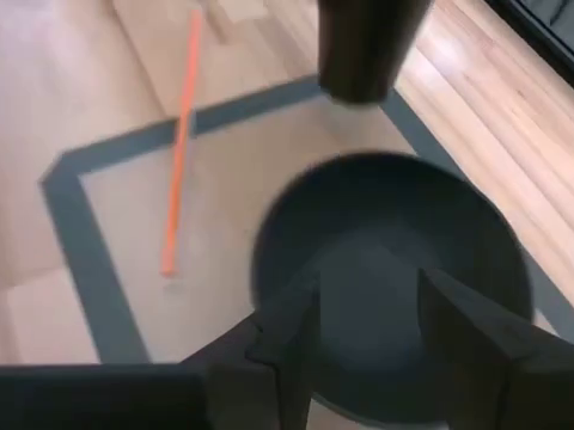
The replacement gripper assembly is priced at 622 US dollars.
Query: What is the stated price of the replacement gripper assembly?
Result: 622 US dollars
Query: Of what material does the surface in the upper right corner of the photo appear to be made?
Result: The surface appears to be made of light-coloured wood.
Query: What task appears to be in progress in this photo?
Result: A gripper appears to be positioned over a dark round container, possibly to pick it up or to place something in it, although the exact task is unclear.
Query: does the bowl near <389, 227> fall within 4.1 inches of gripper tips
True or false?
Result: False
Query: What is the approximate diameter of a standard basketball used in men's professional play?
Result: A standard men's professional basketball is approximately 24 centimetres in diameter.
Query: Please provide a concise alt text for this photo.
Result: A blurry wrist-camera view shows dark gripper fingers over a dark round bowl, with a thin orange stick lying nearby.
